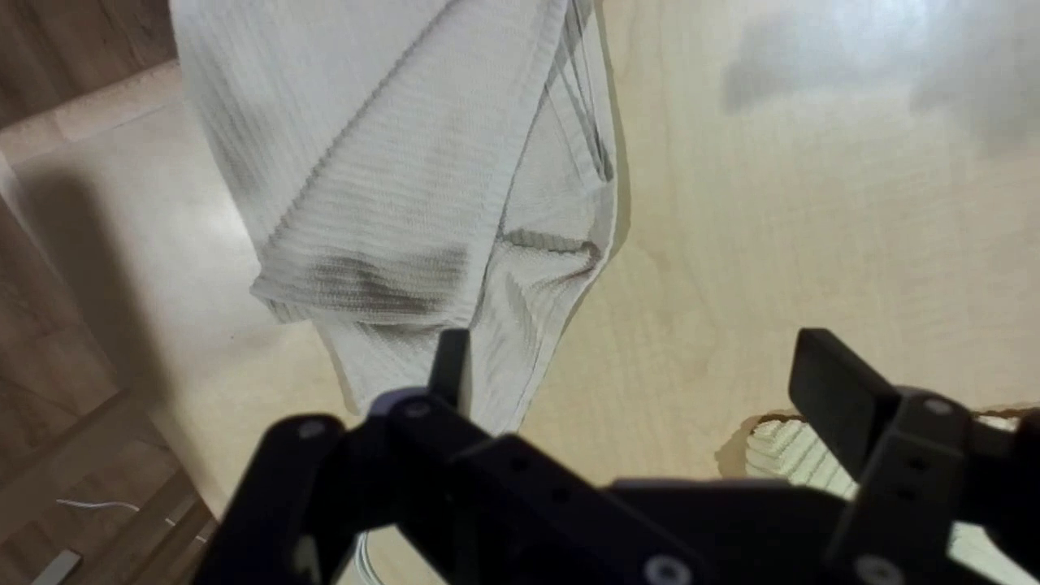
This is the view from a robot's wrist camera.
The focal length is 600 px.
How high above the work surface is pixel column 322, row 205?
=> ~2.8 centimetres
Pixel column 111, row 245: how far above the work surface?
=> ~0.0 centimetres
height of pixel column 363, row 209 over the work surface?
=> ~2.3 centimetres
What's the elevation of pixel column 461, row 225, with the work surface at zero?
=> ~1.8 centimetres
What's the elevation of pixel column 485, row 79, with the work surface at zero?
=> ~1.9 centimetres
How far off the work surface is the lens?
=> ~34.9 centimetres
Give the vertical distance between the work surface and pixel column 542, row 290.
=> ~1.8 centimetres
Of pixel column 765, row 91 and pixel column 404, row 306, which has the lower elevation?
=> pixel column 765, row 91
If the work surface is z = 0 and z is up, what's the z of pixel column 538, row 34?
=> ~2.6 centimetres
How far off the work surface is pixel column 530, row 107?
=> ~2.0 centimetres
